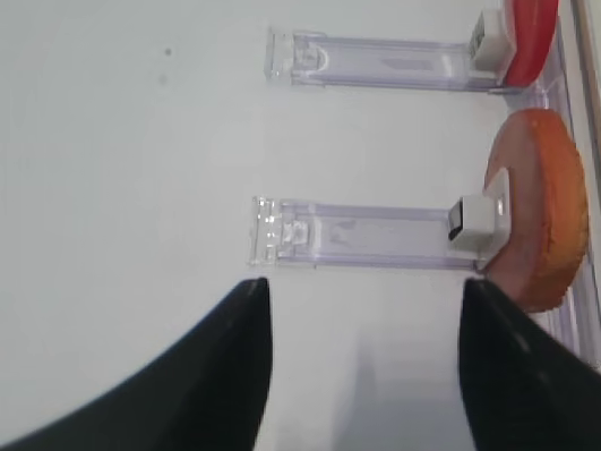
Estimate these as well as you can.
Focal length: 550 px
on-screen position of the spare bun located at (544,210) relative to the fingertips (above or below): above
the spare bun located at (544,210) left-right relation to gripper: right
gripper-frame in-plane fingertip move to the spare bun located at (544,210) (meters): right: 0.072, then down: 0.024
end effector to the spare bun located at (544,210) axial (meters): 0.096
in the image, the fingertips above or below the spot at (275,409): above
